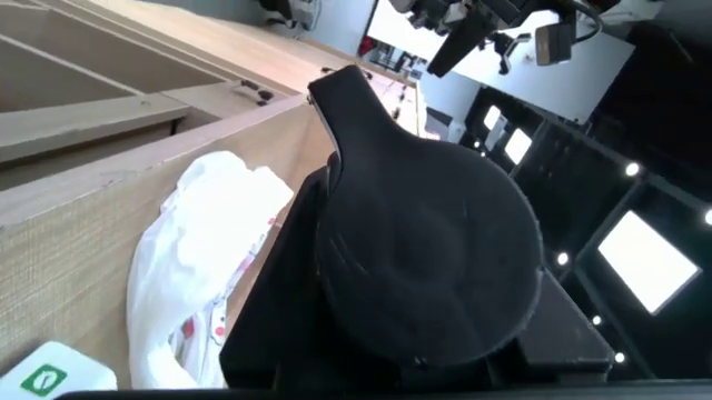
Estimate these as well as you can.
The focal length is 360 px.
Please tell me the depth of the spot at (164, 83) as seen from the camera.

About 30.4 in

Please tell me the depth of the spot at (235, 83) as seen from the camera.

About 26.3 in

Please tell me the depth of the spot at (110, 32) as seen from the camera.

About 29.7 in

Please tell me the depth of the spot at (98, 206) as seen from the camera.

About 9.8 in

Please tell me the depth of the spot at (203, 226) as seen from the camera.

About 12.6 in

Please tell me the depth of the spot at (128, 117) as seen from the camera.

About 15.6 in

